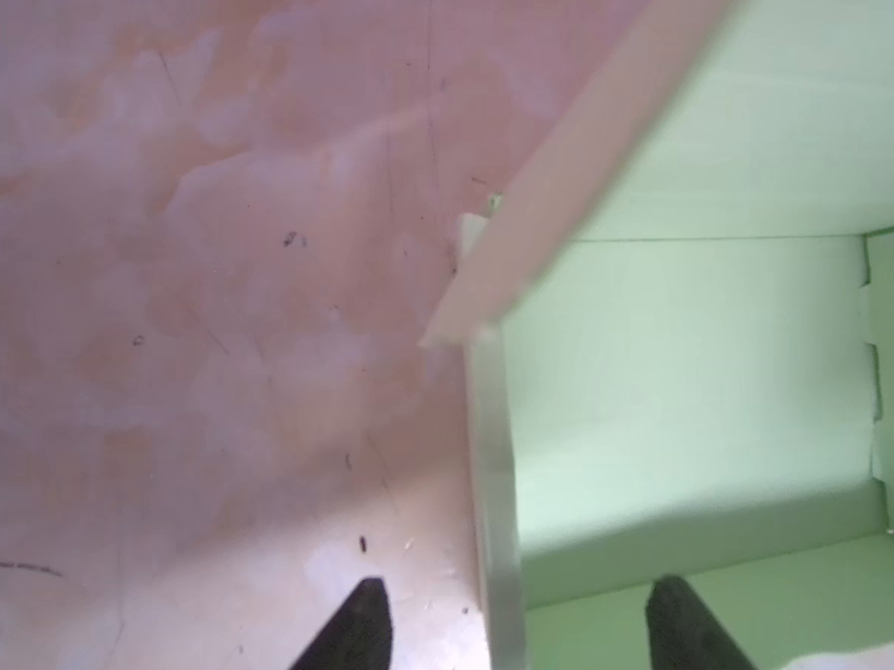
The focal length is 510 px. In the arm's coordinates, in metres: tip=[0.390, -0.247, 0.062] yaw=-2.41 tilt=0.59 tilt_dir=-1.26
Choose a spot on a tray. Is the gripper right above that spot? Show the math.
Tray: pixel (687, 384)
Where the gripper would land: (468, 527)
Gap right in the picture ≈ 0.070 m
Gap up in the picture ≈ 0.036 m
Picture right, in the arm's axes = (cos(yaw), sin(yaw)) = (cos(-2.41), sin(-2.41)) = (-0.744, -0.668)
Picture up, in the arm's axes = (-sin(yaw), cos(yaw)) = (0.668, -0.744)
Move = gap right * picture right + gap up * picture up = 0.070 * (-0.744, -0.668) + 0.036 * (0.668, -0.744) = (-0.028, -0.074) m
Goal = tip + move = (0.390, -0.247) + (-0.028, -0.074) = (0.362, -0.321) m
Length of the move = sqrt((-0.028)^2 + (-0.074)^2) = 0.079 m
Lined up (within 0.02 m)? 0.079 >= 0.02, so no
